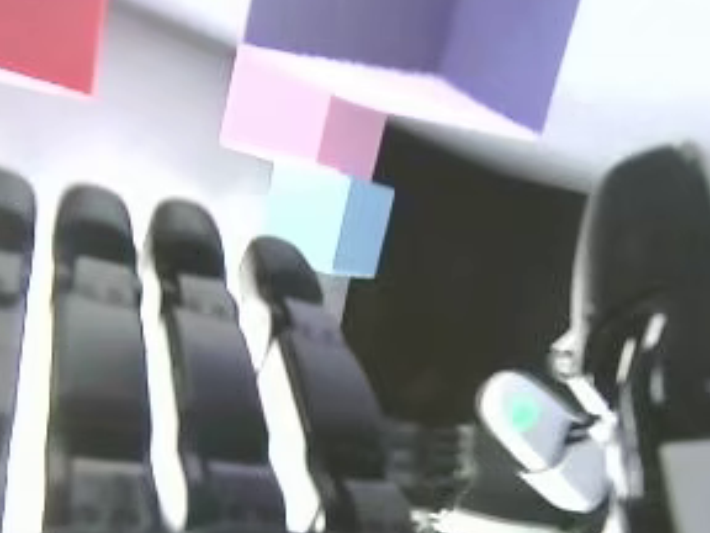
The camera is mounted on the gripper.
Query: Which one is deeper in the image, the spot at [610, 82] or the spot at [491, 245]?
Result: The spot at [491, 245].
Query: What's farther from the viewpoint: the spot at [647, 25] or the spot at [324, 1]?
Result: The spot at [647, 25].
Query: From the camera's point of view, is the spot at [592, 72] or the spot at [361, 156] farther away?
Result: The spot at [361, 156].
Query: What's the depth to the spot at [136, 139]? Answer in cm.
Result: 64.4cm.
Query: How far off is the spot at [610, 82] from the spot at [136, 139]? Answer in cm.
Result: 36.4cm.
Query: For the log: distance between the spot at [592, 72] and the spot at [361, 156]? Answer in cm.
Result: 14.5cm.
Query: Compute the norm of the vector from the spot at [491, 245] to the spot at [324, 1]. Answer in cm.
Result: 83.5cm.
